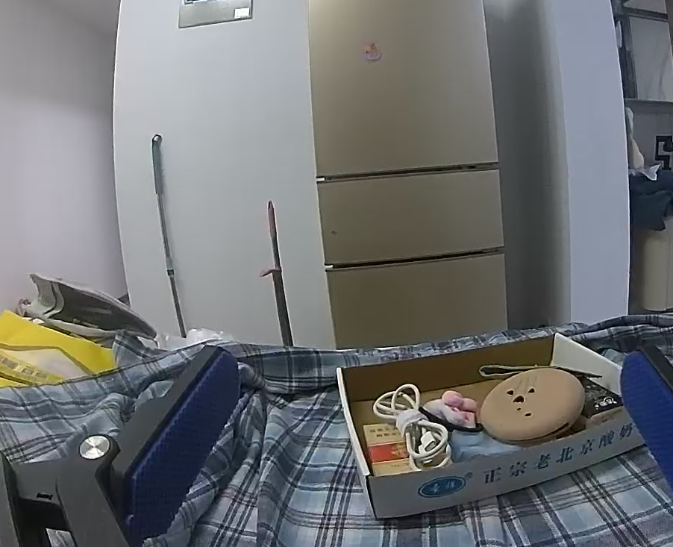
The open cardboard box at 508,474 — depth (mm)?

273 mm

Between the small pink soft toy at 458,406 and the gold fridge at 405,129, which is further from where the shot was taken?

The gold fridge

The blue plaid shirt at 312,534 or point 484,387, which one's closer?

The blue plaid shirt at 312,534

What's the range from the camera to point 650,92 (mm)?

1555 mm

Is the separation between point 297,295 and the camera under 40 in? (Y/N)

N

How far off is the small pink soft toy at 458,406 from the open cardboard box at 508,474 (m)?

0.080 m

